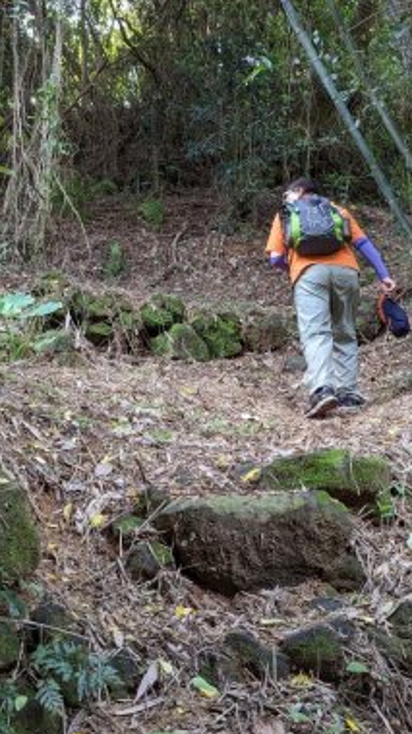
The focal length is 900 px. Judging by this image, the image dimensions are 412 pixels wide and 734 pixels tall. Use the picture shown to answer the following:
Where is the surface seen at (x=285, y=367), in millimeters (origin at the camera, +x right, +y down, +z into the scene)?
(654, 1, 7374)

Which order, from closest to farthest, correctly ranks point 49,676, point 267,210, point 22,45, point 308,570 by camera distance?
point 49,676 → point 308,570 → point 22,45 → point 267,210

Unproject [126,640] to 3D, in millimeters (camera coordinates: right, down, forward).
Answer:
(-247, 850, 2783)

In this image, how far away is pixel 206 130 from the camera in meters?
10.8

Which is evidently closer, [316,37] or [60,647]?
[60,647]

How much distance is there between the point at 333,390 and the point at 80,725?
129 inches

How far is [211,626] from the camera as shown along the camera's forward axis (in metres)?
2.98

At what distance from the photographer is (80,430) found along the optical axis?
12.8 ft

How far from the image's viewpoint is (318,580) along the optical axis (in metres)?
3.27

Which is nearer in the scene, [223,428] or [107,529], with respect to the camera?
[107,529]

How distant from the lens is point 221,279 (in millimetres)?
9270

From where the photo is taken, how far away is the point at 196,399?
18.2ft

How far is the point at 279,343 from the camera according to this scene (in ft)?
25.8

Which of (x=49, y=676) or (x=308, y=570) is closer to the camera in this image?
(x=49, y=676)

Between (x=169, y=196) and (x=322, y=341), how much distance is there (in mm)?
5687

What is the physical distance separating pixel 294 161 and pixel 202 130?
3.87ft

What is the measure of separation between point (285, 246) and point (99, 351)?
1.75 m

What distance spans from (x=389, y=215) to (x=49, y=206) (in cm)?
416

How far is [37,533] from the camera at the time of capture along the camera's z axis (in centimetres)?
294

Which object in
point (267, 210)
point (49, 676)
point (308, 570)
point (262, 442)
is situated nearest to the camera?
point (49, 676)

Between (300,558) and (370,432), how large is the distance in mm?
1401

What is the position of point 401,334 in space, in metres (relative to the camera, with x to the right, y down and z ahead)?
(1.34, -0.23, 6.14)

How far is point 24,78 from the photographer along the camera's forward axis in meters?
8.57
